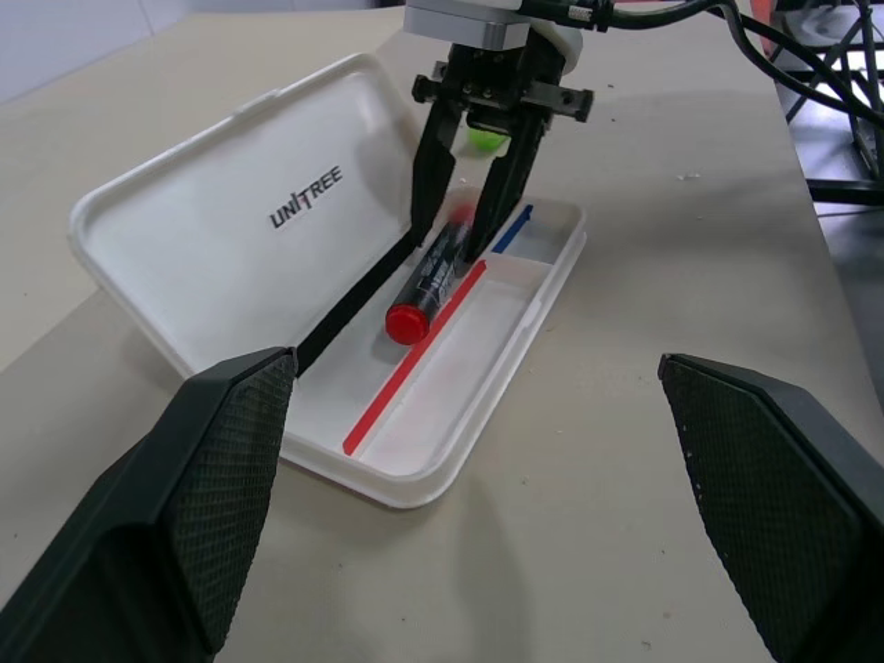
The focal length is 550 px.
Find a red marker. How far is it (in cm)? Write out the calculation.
Location: (431, 274)
Endpoints: (419, 264), (452, 284)
Size in the image = sqrt((452 - 419)^2 + (284 - 264)^2) = 39 px
Actual size: about 1.9 cm
Depth = focal length * actual size / size in the image = 550 * 1.9 / 39 = 26.8 cm
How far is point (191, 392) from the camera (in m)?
0.07
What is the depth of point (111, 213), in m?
0.19
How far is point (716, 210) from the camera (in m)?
0.32
